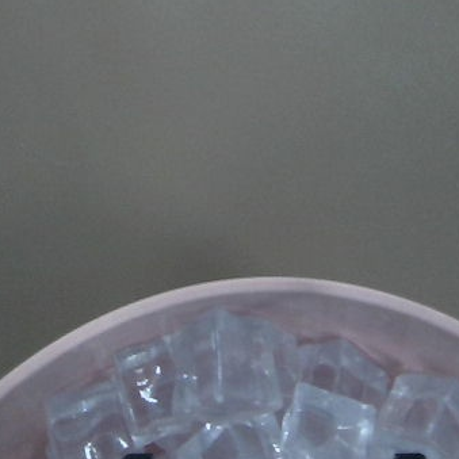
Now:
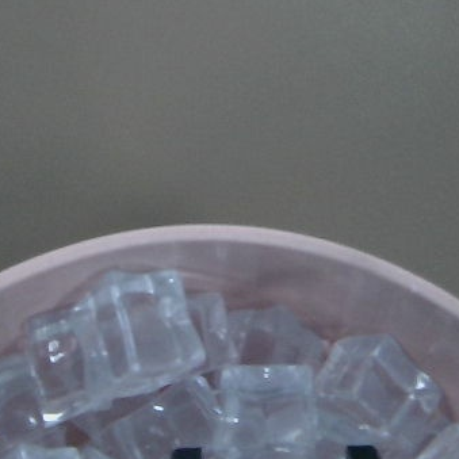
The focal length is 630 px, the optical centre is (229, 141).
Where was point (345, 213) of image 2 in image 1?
[384, 251]
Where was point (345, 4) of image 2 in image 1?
[381, 54]
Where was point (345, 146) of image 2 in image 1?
[383, 188]
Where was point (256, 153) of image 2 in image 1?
[299, 194]
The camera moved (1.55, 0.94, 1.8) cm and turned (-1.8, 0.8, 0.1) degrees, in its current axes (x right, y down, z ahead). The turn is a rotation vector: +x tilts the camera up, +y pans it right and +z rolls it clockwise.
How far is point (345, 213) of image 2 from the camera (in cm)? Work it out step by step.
In image 1: (384, 251)
Lens distortion: small
With the camera's turn undone = (384, 251) rotated by (1.8, -0.8, -0.1) degrees = (374, 230)
Shift in x = 374 − 345 = 29 px
Pixels from centre = 374 − 229 = 145 px
Depth = (focal length × move right − pixels from centre × move ahead) / shift = (630 × 1.55 − 145 × 1.8) / 29 = (976.5 − 261) / 29 = 715.5 / 29 = 24.7 cm
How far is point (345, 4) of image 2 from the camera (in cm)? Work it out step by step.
In image 1: (381, 54)
Lens distortion: small
With the camera's turn undone = (381, 54) rotated by (1.8, -0.8, -0.1) degrees = (372, 34)
Shift in y = 34 − 4 = 30 px
Pixels from centre = 34 − 141 = -107 px
Depth = (focal length × move down − pixels from centre × move ahead) / shift = (630 × 0.94 − (-107) × 1.8) / 30 = (592.2 − (-192.6)) / 30 = 784.8 / 30 = 26.2 cm
